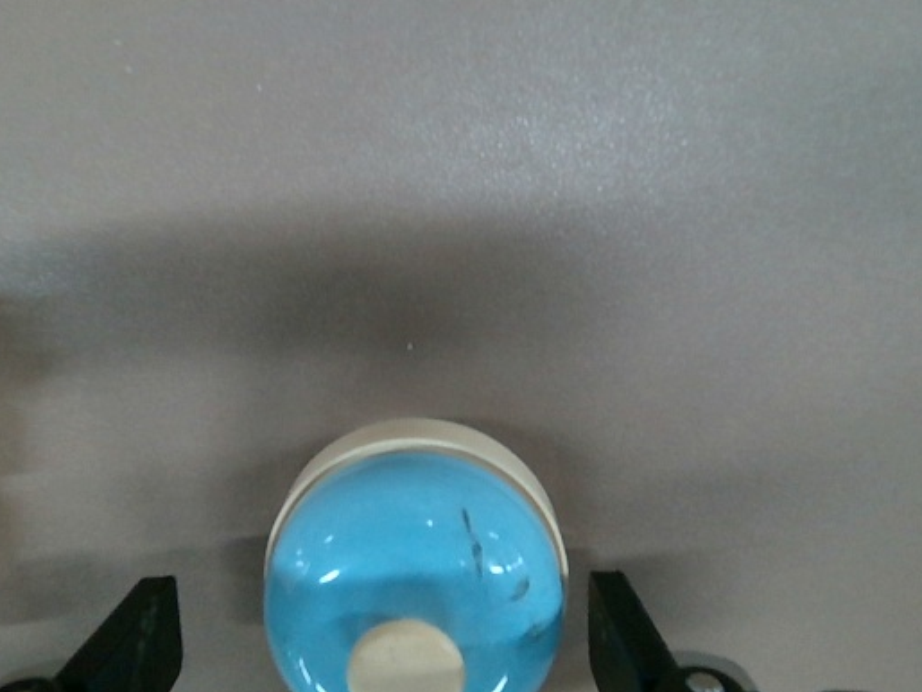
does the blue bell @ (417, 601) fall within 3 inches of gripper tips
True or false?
true
